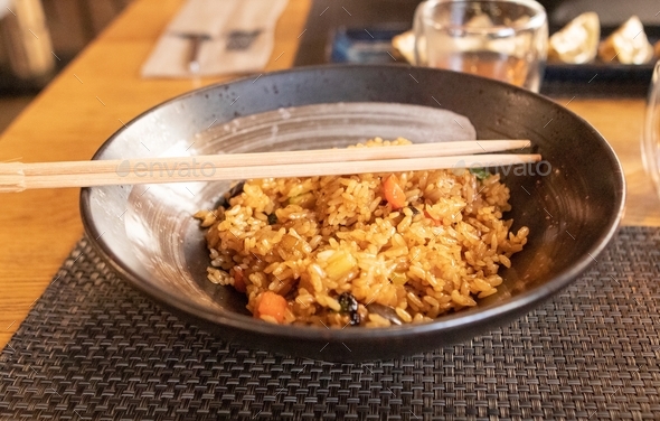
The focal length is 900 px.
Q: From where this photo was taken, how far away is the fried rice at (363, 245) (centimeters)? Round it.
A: 35
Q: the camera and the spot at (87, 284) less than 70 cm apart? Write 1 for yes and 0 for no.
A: 1
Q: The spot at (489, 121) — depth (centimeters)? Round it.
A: 40
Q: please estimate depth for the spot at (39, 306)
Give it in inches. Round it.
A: 14
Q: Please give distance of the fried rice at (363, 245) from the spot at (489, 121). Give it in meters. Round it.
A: 0.09
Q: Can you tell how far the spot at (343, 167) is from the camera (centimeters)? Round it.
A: 36
